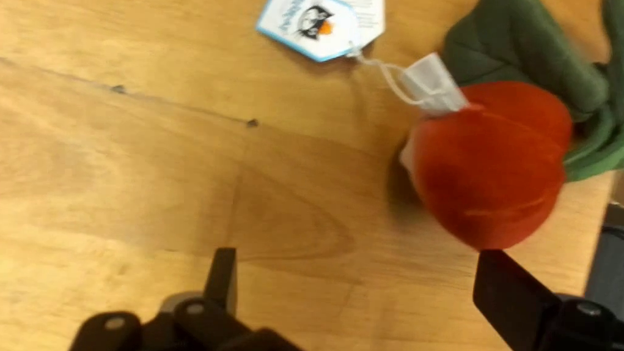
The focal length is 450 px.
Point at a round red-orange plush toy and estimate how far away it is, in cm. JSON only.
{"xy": [491, 162], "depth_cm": 17.1}
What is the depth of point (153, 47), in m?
0.224
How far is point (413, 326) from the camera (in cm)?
26.8
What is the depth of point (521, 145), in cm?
17.0
